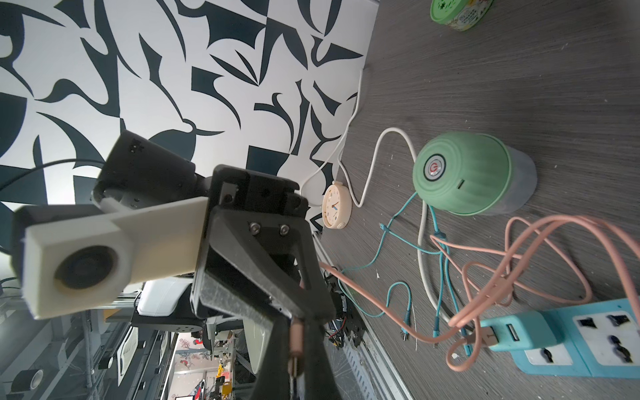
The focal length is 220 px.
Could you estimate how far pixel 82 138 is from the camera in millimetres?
591

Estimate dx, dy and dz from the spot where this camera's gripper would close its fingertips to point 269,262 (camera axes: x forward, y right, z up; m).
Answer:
(0.024, -0.021, 0.021)

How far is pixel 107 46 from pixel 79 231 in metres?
0.689

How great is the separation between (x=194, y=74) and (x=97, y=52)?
214mm

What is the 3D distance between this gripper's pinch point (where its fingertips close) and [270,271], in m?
0.032

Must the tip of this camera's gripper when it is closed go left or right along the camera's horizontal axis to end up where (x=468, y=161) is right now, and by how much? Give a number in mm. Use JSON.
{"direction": "right", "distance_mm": 157}

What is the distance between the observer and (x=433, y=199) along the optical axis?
9.99 inches

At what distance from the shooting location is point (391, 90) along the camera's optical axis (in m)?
0.520

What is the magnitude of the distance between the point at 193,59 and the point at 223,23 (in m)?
0.118

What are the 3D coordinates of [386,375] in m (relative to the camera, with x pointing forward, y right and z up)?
(0.437, 0.153, -0.316)

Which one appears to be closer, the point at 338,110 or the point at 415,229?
the point at 415,229

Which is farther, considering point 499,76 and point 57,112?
point 57,112

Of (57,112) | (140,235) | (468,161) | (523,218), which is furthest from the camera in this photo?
(57,112)

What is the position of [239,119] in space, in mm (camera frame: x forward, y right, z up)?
(673, -207, 229)

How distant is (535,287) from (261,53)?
0.720 m

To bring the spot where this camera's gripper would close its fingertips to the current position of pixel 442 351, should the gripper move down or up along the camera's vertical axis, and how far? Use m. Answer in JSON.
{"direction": "down", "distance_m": 0.160}

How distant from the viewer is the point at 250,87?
65.1 cm

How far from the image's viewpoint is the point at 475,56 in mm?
336

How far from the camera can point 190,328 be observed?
429mm

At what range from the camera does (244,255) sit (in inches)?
4.62

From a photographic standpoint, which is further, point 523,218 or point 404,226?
point 404,226

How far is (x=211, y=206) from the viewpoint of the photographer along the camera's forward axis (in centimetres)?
14.6

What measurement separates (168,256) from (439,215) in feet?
1.244

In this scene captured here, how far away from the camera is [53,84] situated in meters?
0.539

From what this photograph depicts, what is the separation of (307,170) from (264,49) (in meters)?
0.356

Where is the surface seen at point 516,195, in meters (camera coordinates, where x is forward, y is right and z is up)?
(0.243, 0.227, 0.007)

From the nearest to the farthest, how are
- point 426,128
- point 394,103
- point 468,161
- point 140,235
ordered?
1. point 140,235
2. point 468,161
3. point 426,128
4. point 394,103
